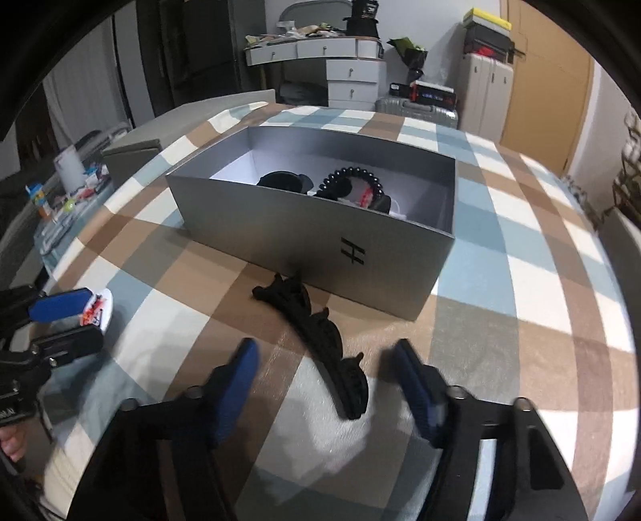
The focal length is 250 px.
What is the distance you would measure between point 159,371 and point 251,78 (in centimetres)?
212.1

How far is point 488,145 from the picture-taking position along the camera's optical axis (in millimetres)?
351

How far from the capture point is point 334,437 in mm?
97

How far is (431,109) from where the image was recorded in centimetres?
99.2

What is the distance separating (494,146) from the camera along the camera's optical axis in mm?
354

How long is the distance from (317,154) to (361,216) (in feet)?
0.384

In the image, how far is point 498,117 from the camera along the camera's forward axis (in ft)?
3.206

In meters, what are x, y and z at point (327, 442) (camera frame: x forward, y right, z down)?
(0.095, 0.000, 0.075)

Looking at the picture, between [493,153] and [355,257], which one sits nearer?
[355,257]

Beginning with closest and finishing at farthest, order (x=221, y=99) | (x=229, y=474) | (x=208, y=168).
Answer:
1. (x=229, y=474)
2. (x=208, y=168)
3. (x=221, y=99)

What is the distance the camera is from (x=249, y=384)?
0.316 ft

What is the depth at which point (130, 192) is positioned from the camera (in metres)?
0.257

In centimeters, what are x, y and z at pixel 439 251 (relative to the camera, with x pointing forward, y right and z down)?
(9.2, 4.5, -1.1)

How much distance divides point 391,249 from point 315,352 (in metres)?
0.063

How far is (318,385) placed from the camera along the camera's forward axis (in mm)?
114

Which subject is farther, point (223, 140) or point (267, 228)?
point (223, 140)

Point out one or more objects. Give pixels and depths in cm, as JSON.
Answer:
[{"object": "clip", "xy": [316, 332], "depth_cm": 12.0}, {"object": "box", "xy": [304, 241], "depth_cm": 12.4}]

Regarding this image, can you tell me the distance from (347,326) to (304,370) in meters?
0.034
